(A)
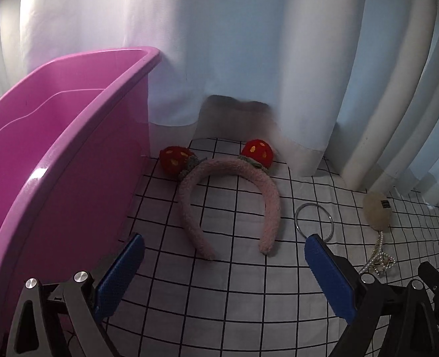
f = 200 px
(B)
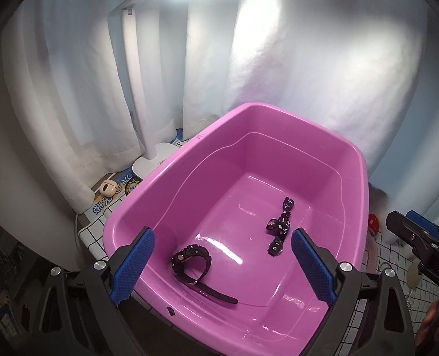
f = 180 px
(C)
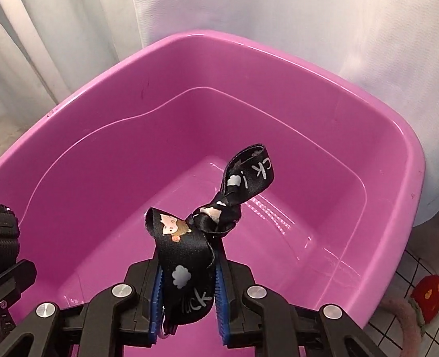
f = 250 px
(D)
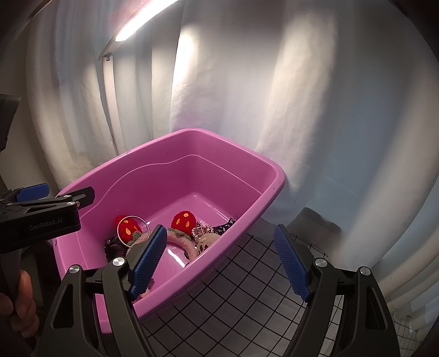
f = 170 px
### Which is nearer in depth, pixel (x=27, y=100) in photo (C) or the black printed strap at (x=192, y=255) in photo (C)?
the black printed strap at (x=192, y=255) in photo (C)

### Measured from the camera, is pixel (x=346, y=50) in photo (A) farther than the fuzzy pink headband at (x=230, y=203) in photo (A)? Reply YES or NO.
NO

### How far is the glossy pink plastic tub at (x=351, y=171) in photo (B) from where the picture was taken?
9.5 inches

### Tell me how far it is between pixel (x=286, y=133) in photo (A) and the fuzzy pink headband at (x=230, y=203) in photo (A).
5.8 inches

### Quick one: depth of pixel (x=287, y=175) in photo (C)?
10.2 inches

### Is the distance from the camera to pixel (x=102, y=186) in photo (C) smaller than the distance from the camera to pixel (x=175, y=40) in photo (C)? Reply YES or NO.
NO

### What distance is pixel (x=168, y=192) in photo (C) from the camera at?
12.6 inches

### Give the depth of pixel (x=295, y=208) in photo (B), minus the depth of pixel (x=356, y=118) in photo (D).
7.1 inches

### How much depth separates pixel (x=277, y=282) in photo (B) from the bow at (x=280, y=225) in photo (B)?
1.8 inches

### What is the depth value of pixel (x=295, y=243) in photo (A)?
10.9 inches

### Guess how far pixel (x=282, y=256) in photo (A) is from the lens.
10.4 inches

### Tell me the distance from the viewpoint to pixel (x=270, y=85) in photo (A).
12.4 inches

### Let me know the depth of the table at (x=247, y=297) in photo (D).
11.2 inches

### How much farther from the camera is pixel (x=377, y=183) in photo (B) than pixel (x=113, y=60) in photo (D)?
2.4 inches

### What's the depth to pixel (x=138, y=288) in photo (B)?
4.5 inches

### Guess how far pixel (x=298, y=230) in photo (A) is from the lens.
11.4 inches

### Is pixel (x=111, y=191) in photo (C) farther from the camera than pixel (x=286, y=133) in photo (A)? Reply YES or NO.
NO

